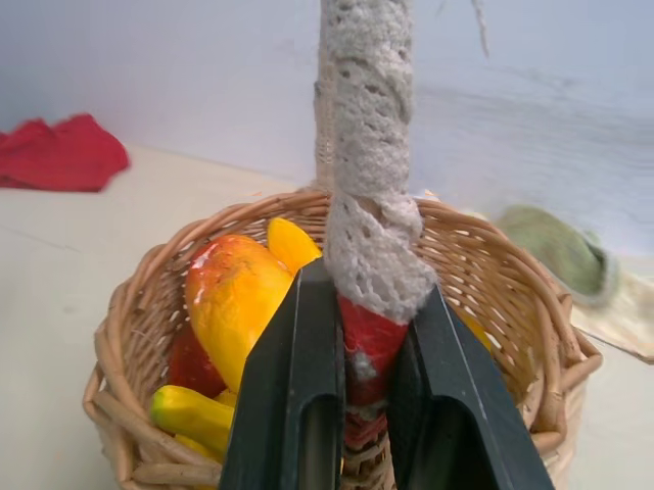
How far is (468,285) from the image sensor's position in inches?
9.53

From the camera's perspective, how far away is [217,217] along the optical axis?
23.2 centimetres

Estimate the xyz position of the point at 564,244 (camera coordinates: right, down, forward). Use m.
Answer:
(0.261, 0.002, 0.433)

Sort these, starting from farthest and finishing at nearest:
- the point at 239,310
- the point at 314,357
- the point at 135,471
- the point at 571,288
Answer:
the point at 571,288
the point at 239,310
the point at 135,471
the point at 314,357

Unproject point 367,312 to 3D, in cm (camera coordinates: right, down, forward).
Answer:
(0.7, 1.1, 6.4)

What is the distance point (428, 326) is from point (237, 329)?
12.2 centimetres

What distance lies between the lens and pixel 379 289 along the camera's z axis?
6.3 centimetres

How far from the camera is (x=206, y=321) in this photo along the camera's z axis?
0.180 m

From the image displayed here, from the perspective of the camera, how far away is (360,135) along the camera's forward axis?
0.064m

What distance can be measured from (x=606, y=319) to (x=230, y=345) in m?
0.385

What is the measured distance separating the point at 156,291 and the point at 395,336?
0.528 ft

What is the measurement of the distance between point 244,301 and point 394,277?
12.7cm

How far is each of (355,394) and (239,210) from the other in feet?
0.609

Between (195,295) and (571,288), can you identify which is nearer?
(195,295)

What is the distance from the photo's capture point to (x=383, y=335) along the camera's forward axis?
0.065 m

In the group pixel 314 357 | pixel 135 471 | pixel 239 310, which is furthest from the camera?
pixel 239 310

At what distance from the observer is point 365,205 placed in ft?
0.213

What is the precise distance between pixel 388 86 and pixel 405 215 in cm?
2.0

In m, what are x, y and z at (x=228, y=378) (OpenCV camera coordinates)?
(-0.039, 0.057, 0.169)

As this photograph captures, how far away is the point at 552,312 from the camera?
0.537 feet

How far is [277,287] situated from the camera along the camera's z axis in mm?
190

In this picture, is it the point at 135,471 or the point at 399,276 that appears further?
the point at 135,471

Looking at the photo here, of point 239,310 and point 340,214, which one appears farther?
point 239,310
